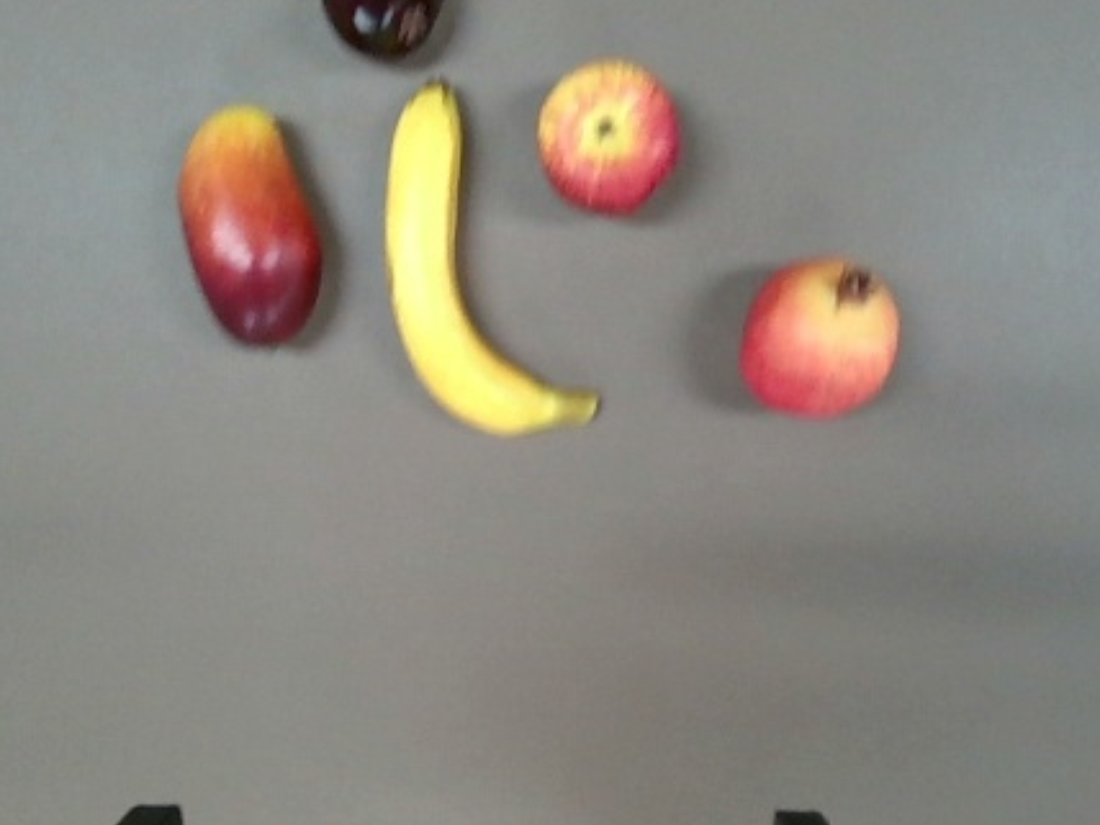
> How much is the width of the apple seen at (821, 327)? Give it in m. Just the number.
0.073
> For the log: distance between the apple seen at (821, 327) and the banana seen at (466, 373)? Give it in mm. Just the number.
181
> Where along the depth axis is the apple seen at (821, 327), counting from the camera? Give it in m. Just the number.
0.472
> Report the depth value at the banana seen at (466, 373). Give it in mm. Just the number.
525
